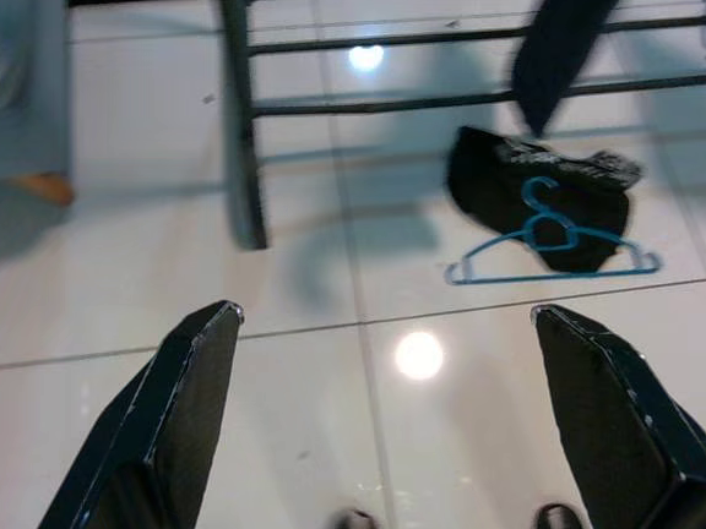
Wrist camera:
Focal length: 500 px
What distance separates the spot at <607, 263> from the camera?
75.8 cm
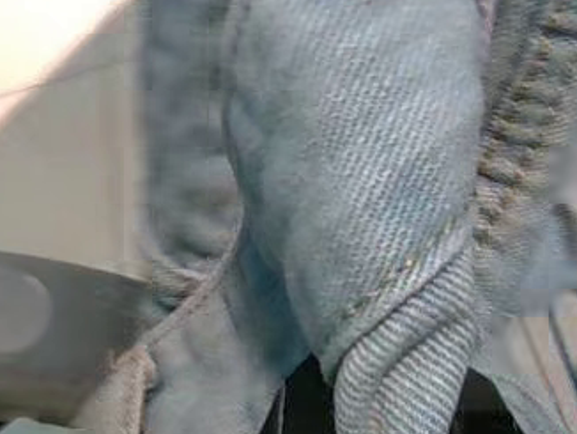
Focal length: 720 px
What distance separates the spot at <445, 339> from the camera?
7.2 cm
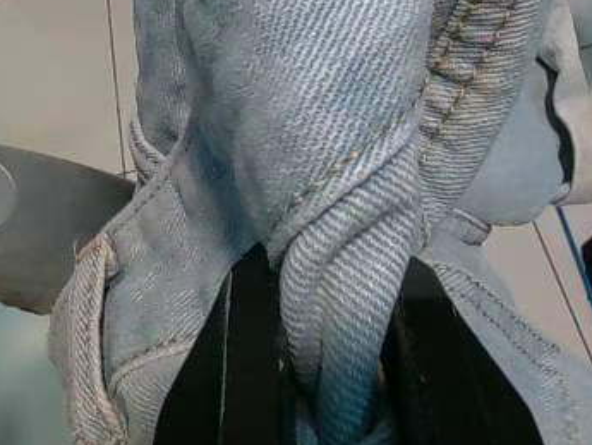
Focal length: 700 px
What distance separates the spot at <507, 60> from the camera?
10.3 cm
